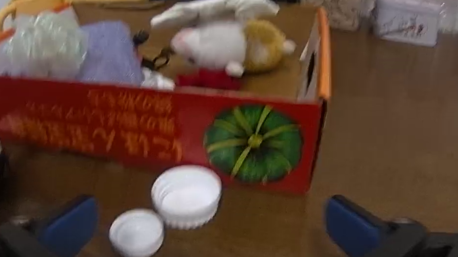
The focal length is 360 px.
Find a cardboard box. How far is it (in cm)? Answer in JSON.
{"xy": [259, 134], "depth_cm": 20.7}
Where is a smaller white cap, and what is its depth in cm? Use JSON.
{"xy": [137, 230], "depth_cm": 19.2}
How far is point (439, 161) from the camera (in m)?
0.248
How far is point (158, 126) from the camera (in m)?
0.224
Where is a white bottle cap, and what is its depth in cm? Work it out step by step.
Location: (186, 195)
Opposite edges: (151, 197), (220, 197)
Apparent span = 220 − 151 = 69 px
Actual span ≈ 4.0 cm
Depth = focal length × actual span / apparent span = 360 × 4.0 / 69 = 20.9 cm
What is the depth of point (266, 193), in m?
0.230
